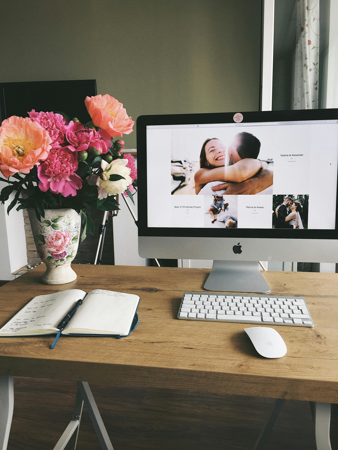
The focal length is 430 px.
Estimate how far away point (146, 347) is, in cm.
76.8
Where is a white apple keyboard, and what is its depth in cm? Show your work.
Position in the image: (245, 309)
Edges: (180, 305), (310, 315)
Apparent size = √((310 − 180)² + (315 − 305)²) = 130 px
Actual size ≈ 26.7 cm
Distance = focal length × actual size / apparent size = 430 × 26.7 / 130 = 88.3 cm
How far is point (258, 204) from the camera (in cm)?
100.9
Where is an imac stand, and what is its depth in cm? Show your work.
Position in the image: (236, 277)
Edges: (209, 275), (264, 279)
Apparent size = √((264 − 209)² + (279 − 275)²) = 55 px
Actual size ≈ 13.7 cm
Distance = focal length × actual size / apparent size = 430 × 13.7 / 55 = 107.1 cm
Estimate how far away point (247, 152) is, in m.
0.998
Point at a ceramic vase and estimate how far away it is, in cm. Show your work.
Position in the image: (56, 242)
Edges: (53, 209), (60, 284)
Apparent size = √((60 − 53)² + (284 − 209)²) = 75 px
Actual size ≈ 18.1 cm
Distance = focal length × actual size / apparent size = 430 × 18.1 / 75 = 103.8 cm
